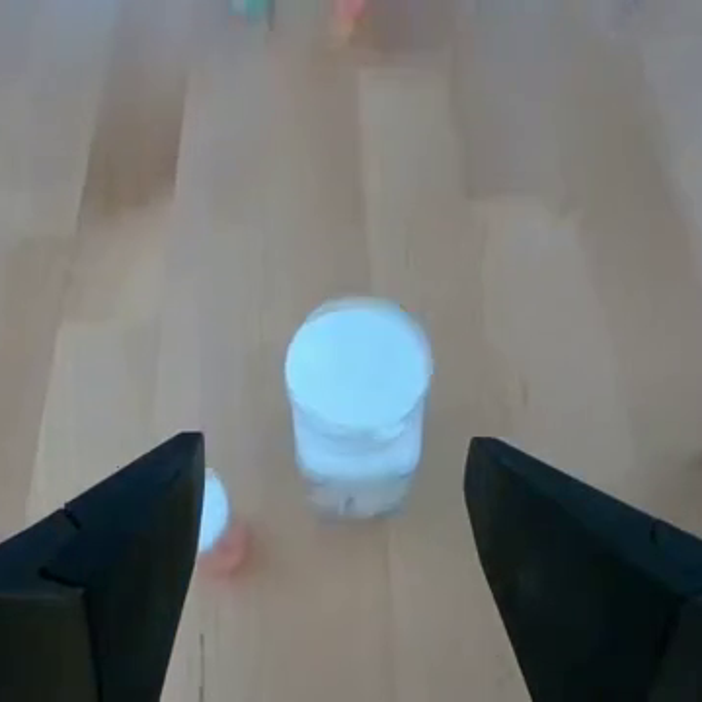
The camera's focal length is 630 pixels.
Teleop here, how wide is the white bottle at (x=359, y=350) so I can set the jaws in mm? A rough figure will do. 34 millimetres.
How much distance separates the camera from the white bottle at (x=359, y=350) in mm? A rough figure will do. 170 millimetres.
